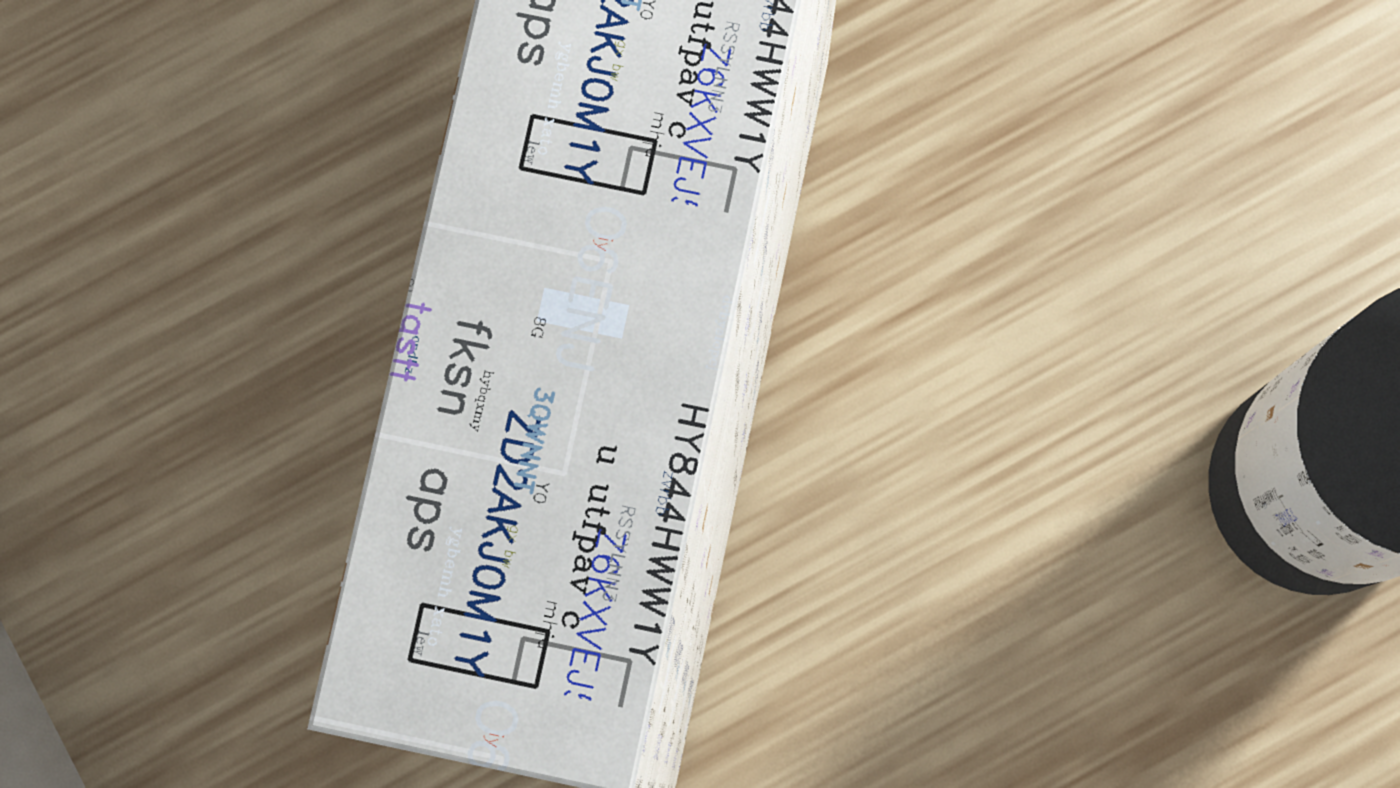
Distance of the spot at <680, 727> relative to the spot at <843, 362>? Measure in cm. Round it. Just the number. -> 14
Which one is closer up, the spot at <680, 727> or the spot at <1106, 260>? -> spot at <680, 727>
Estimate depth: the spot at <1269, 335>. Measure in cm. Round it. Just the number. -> 73
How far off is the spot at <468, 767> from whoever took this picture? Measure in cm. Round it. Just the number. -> 72
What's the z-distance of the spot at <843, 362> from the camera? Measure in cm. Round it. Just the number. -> 73
